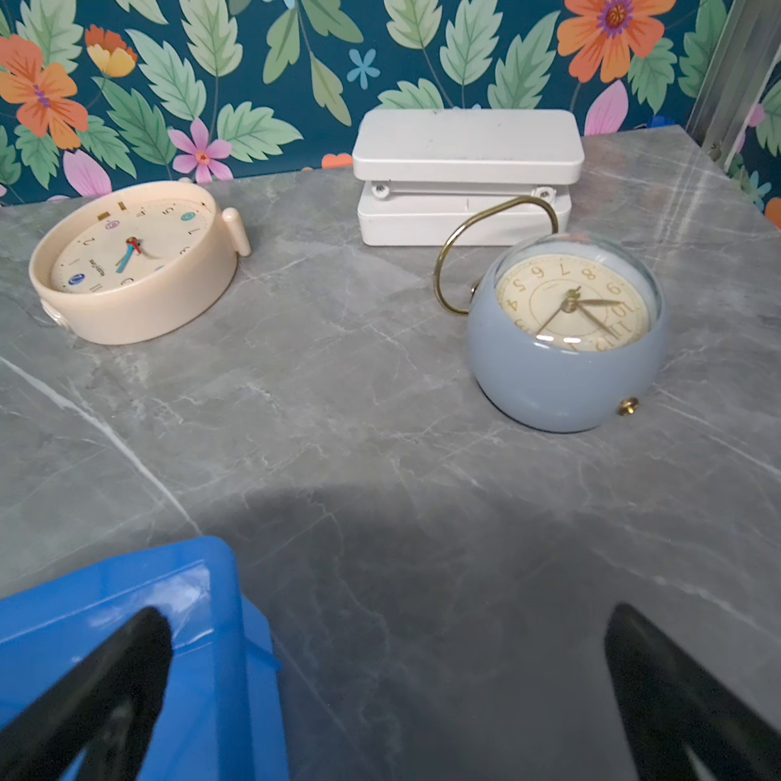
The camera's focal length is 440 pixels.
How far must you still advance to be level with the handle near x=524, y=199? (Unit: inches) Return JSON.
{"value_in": 7}

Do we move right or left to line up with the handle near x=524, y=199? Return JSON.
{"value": "right"}

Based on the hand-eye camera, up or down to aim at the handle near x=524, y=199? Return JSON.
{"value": "up"}

